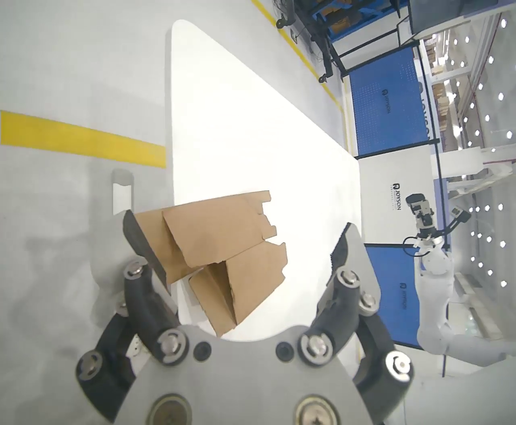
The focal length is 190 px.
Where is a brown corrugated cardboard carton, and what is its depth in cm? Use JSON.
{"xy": [221, 235], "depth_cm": 22.4}
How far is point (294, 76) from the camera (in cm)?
181.9
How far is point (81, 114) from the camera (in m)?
0.60
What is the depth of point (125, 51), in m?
0.70
